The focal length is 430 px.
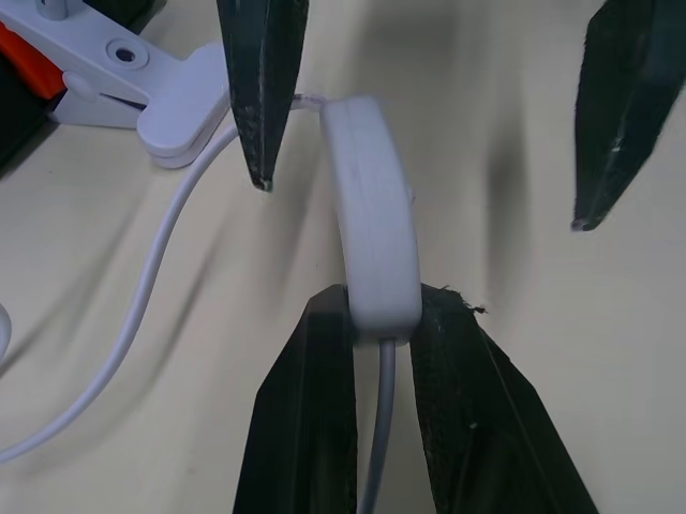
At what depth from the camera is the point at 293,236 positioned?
17.2 centimetres

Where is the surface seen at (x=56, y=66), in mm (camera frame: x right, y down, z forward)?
(-139, -93, 202)

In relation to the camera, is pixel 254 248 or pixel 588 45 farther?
pixel 254 248

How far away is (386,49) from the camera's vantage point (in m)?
0.220

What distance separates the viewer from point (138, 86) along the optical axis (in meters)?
0.195

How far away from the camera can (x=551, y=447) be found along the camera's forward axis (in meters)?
0.059

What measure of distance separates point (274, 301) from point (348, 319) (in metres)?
0.085

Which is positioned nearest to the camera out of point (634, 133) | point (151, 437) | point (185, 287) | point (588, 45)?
point (634, 133)

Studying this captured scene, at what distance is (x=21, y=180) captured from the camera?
0.705 feet

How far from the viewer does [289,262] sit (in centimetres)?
16.6

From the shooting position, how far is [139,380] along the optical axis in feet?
0.492

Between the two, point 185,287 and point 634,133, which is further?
point 185,287

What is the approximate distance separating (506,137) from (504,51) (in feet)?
0.186

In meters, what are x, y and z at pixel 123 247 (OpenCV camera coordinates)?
(-0.095, -0.005, 0.182)

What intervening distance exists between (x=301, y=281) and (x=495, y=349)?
0.099 meters

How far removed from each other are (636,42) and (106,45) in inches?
8.16

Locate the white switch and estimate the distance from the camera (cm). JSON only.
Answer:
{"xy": [375, 213], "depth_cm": 8.0}

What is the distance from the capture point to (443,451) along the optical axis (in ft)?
0.234
